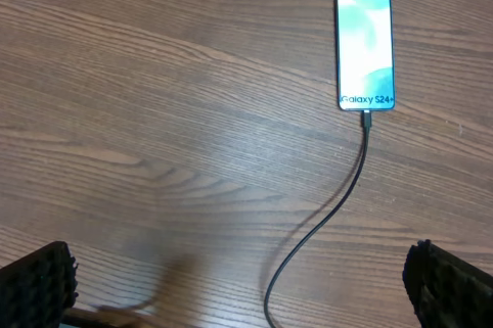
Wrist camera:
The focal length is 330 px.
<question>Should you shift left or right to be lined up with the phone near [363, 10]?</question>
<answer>Right</answer>
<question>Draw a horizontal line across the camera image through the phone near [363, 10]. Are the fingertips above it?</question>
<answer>No</answer>
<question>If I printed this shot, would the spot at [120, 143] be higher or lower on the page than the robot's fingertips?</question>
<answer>Higher</answer>
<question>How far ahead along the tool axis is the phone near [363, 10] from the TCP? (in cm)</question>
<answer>Approx. 40.1 centimetres</answer>
